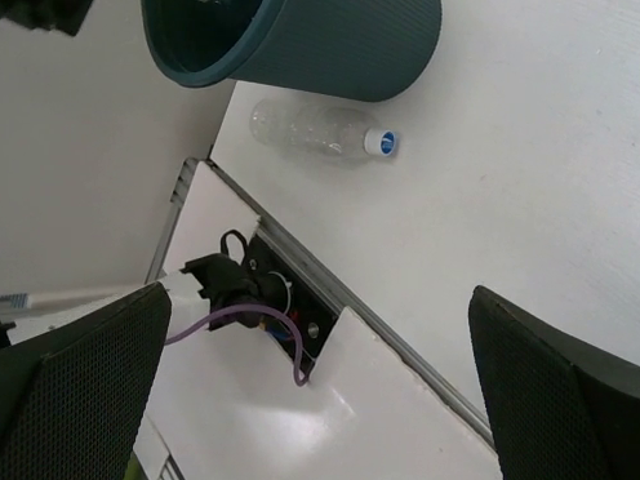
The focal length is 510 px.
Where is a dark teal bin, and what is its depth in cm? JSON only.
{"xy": [349, 17], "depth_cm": 43.6}
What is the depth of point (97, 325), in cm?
10.7
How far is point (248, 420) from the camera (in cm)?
76.8
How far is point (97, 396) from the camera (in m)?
0.11
